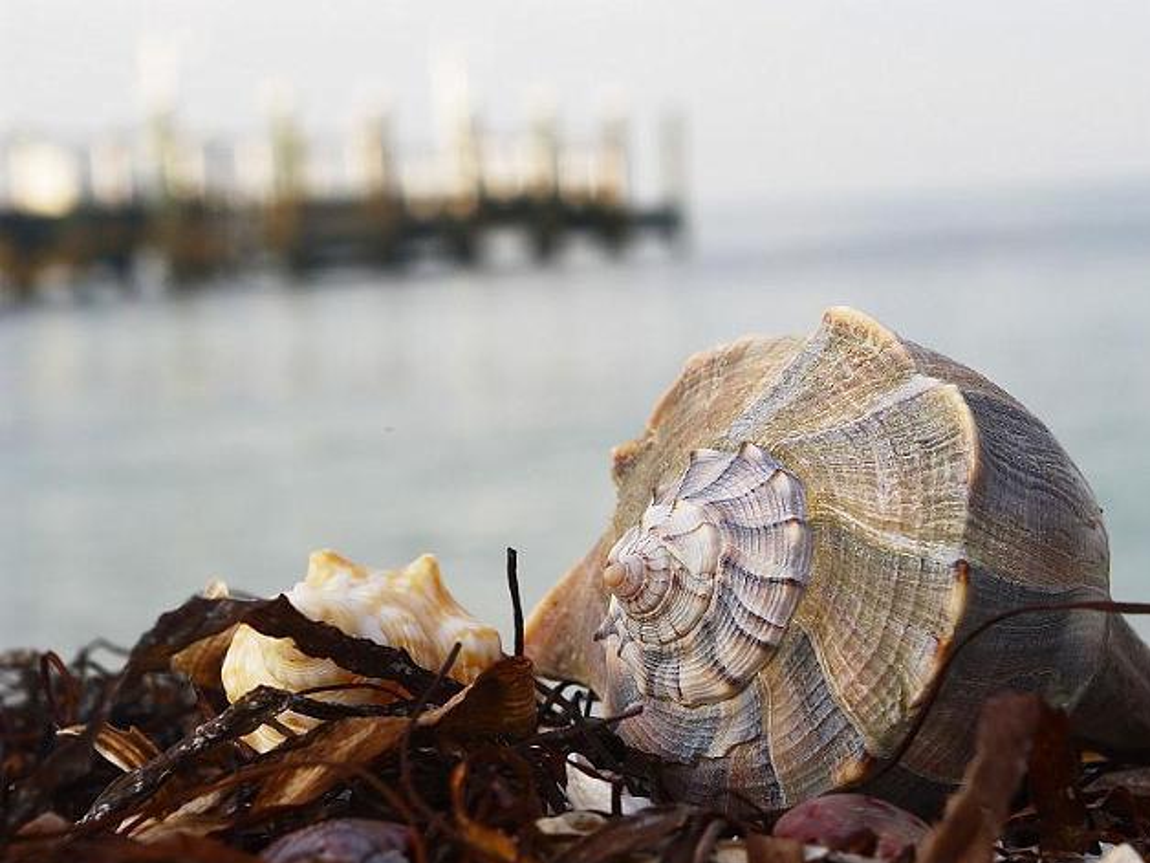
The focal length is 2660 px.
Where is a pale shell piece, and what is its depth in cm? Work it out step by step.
Location: (358, 614)
Edges: (222, 673), (460, 607)
Span in pixels = √((460 - 222)² + (673 - 607)²) = 247 px
True span ≈ 5.8 cm
Depth = focal length · true span / span in pixels = 2660 · 5.8 / 247 = 62.5 cm
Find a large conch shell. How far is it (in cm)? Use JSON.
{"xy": [850, 578], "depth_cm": 59.7}
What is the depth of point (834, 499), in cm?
60.6
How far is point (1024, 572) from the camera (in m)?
0.592
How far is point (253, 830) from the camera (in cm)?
53.5
